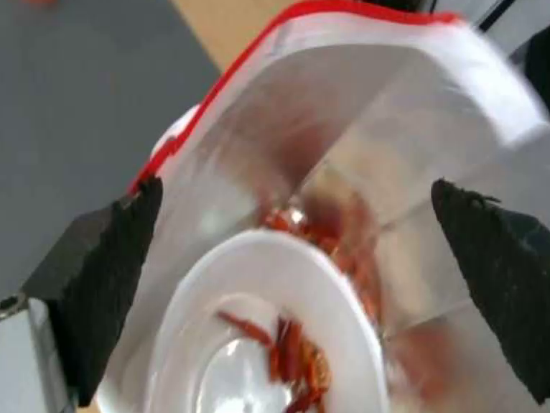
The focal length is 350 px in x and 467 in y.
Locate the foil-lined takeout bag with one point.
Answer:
(371, 93)

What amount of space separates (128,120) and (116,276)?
1.195ft

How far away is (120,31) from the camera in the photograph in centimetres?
45.3

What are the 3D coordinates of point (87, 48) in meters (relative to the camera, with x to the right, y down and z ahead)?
(-0.233, -0.147, 0.424)

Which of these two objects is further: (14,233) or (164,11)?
(164,11)

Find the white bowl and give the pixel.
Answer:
(231, 372)

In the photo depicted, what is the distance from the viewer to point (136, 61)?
450 mm

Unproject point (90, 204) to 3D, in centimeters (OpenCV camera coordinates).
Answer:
(-19.9, -0.2, 37.2)

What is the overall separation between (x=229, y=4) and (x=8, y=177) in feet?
1.233

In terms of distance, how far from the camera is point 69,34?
0.417 m

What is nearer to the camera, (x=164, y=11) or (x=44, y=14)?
(x=44, y=14)

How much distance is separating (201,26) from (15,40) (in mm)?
237

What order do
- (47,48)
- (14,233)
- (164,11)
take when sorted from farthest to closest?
(164,11) > (47,48) > (14,233)

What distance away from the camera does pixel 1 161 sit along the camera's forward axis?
0.345 meters

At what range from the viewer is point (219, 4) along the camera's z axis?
1.836 feet

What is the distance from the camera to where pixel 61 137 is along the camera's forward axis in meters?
0.378

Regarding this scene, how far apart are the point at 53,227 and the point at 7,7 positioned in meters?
0.212

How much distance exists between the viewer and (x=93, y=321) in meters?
0.084

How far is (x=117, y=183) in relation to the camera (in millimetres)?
392
